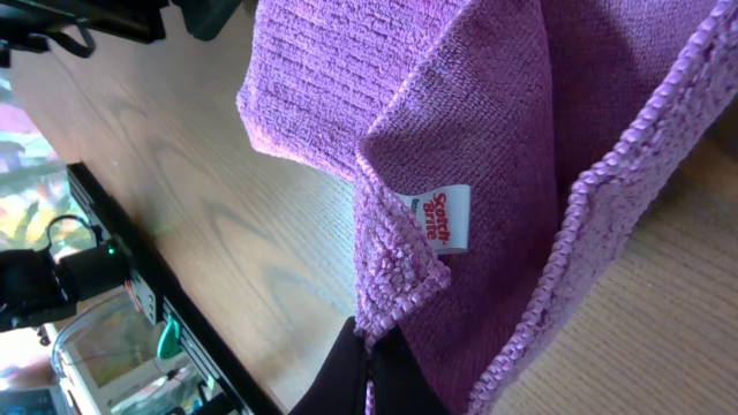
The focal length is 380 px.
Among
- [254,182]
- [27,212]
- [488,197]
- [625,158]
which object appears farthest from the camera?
[27,212]

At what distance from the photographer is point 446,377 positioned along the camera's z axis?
104 mm

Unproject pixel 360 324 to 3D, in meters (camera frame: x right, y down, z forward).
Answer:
(-0.001, 0.026, 0.082)

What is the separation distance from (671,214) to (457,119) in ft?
0.302

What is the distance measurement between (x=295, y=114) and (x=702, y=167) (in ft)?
0.582

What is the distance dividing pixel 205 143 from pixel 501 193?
0.285 metres

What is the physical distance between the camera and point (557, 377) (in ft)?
0.608

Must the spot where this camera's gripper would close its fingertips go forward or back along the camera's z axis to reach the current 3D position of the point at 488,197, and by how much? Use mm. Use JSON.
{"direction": "forward", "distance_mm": 27}

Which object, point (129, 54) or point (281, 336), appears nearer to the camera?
point (281, 336)

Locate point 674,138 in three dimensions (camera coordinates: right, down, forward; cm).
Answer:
(8.3, -1.8, 10.0)

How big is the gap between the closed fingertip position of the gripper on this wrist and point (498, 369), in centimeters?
3.6

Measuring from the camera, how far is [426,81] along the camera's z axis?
0.121 meters

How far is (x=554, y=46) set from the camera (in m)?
0.147

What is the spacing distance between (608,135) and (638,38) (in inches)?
1.36

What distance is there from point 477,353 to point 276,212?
0.705ft

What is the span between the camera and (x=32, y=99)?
67.6cm

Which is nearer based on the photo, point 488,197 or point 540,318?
point 540,318

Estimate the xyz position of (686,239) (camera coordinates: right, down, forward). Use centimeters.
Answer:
(11.9, 1.2, 13.7)

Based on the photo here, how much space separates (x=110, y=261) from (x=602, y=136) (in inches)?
22.00

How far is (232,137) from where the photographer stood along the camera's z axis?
0.303 meters

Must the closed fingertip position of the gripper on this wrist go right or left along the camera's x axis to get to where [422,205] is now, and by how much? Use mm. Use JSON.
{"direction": "right", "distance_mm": 18}

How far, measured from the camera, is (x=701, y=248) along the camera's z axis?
5.34 inches

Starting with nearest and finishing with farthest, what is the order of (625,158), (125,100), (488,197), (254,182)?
(625,158) → (488,197) → (254,182) → (125,100)

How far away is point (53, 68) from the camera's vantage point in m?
0.545

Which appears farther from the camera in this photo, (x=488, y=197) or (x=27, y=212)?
(x=27, y=212)

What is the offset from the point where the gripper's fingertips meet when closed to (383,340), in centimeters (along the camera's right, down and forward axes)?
(0.4, -0.7, -1.8)

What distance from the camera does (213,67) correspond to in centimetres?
29.1
